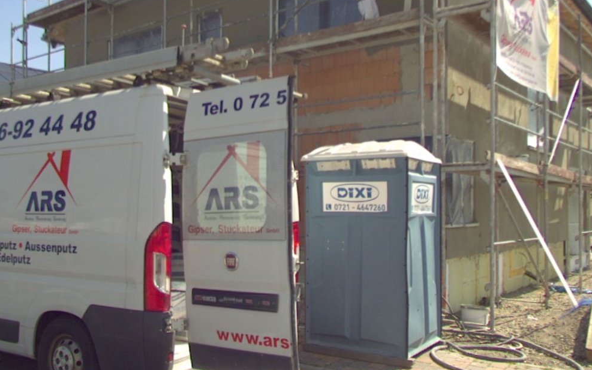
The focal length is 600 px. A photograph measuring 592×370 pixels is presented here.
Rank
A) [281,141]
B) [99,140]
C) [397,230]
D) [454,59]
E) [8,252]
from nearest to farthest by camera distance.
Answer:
[281,141], [99,140], [8,252], [397,230], [454,59]

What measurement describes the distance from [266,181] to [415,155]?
2.75 metres

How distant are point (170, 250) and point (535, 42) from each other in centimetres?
762

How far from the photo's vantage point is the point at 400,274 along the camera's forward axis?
237 inches

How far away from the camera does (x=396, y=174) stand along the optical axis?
605cm

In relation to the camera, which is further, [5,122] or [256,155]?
[5,122]

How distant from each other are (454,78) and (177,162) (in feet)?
21.4

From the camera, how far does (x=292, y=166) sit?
141 inches

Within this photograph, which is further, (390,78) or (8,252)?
(390,78)

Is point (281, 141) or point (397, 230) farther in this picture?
point (397, 230)

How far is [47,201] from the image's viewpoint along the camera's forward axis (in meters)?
4.48

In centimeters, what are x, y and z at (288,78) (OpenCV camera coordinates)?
(-5, -64, 372)

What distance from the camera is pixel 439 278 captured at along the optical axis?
22.3ft

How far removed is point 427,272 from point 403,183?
1050 millimetres

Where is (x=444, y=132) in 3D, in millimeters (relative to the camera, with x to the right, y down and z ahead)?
(2179, -762, 9303)

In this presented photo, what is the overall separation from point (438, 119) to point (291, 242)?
5.36m

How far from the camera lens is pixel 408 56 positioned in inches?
380

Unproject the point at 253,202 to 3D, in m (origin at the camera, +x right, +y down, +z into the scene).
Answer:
(-0.27, 0.11, 3.71)

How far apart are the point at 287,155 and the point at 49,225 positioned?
2.07 m

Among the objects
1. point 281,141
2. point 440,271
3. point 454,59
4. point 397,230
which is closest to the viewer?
point 281,141

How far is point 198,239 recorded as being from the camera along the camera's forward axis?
3.94 metres

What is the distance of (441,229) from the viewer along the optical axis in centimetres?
688

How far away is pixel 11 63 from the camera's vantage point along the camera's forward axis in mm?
14868
